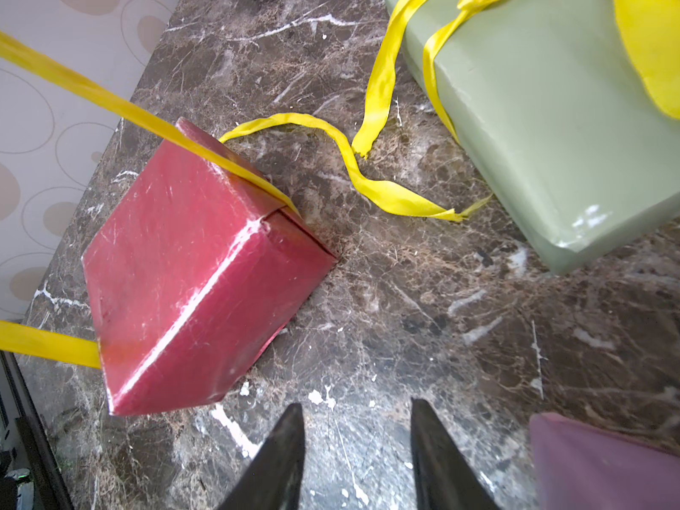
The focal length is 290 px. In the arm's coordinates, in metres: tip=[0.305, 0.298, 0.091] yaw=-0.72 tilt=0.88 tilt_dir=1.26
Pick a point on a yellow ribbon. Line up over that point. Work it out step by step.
Yellow ribbon: pixel (402, 202)
Going straight down, the gripper lands at: (419, 391)
Error right in the image: about -0.001 m
Error up in the image: about 0.108 m
Image right, in the arm's axes = (cos(yaw), sin(yaw)) = (cos(-0.72), sin(-0.72)) = (0.752, -0.659)
Image up, in the arm's axes = (-sin(yaw), cos(yaw)) = (0.659, 0.752)
Move = error right * image right + error up * image up = -0.001 * (0.752, -0.659) + 0.108 * (0.659, 0.752) = (0.070, 0.082) m
New position = tip + move = (0.305, 0.298) + (0.070, 0.082) = (0.375, 0.380) m
Distance to move = sqrt(0.070^2 + 0.082^2) = 0.108 m
Lined up already (within 0.02 m)? 0.108 >= 0.02, so no
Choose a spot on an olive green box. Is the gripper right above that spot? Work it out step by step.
Olive green box: pixel (592, 167)
Going straight down, the gripper lands at: (419, 391)
Error right in the image: about 0.083 m
Error up in the image: about 0.075 m
Image right, in the arm's axes = (cos(yaw), sin(yaw)) = (cos(-0.72), sin(-0.72)) = (0.752, -0.659)
Image up, in the arm's axes = (-sin(yaw), cos(yaw)) = (0.659, 0.752)
Move = error right * image right + error up * image up = 0.083 * (0.752, -0.659) + 0.075 * (0.659, 0.752) = (0.112, 0.002) m
New position = tip + move = (0.305, 0.298) + (0.112, 0.002) = (0.417, 0.300) m
Distance to move = sqrt(0.112^2 + 0.002^2) = 0.112 m
Lined up (within 0.02 m)? 0.112 >= 0.02, so no
